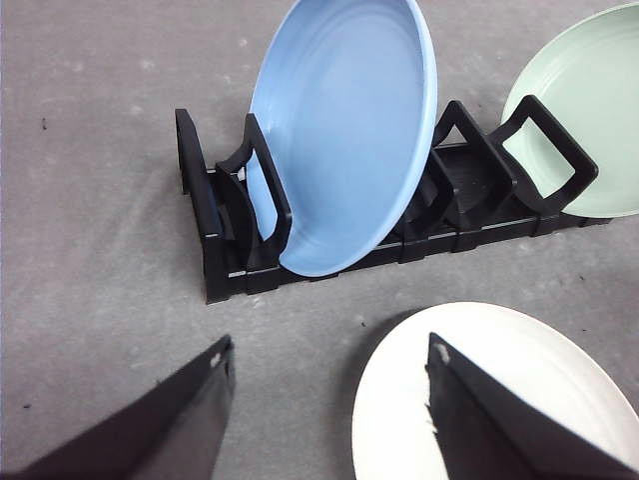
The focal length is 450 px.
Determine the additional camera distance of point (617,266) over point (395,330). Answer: Just about 11.2 cm.
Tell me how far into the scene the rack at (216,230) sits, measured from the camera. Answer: Depth: 27.5 cm.
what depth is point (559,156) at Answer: The depth is 43.9 cm.
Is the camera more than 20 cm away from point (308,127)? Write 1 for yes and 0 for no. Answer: 1
